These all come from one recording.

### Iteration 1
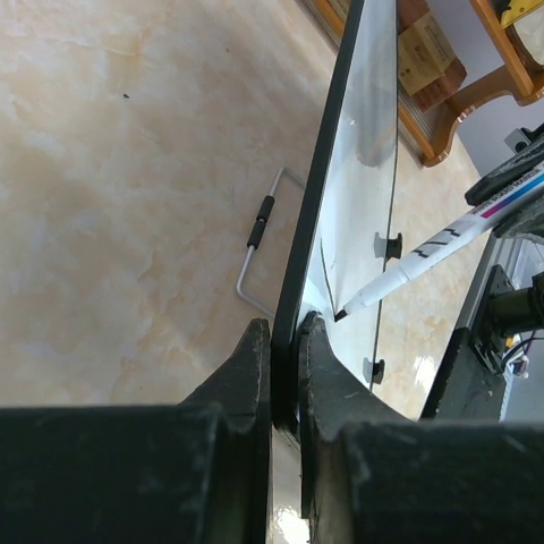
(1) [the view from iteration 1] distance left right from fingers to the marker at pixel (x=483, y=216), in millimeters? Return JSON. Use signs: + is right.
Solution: {"right_mm": 76}

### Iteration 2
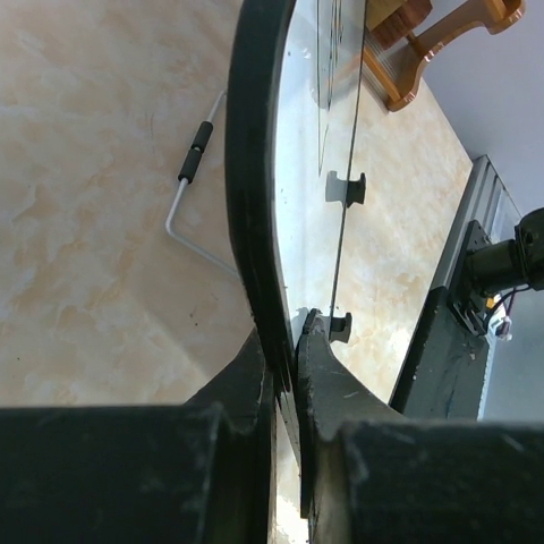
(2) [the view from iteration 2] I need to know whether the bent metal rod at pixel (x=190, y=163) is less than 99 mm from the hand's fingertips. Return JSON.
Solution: {"result": false}
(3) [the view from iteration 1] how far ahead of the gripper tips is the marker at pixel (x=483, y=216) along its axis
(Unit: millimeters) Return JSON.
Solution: {"result_mm": 46}
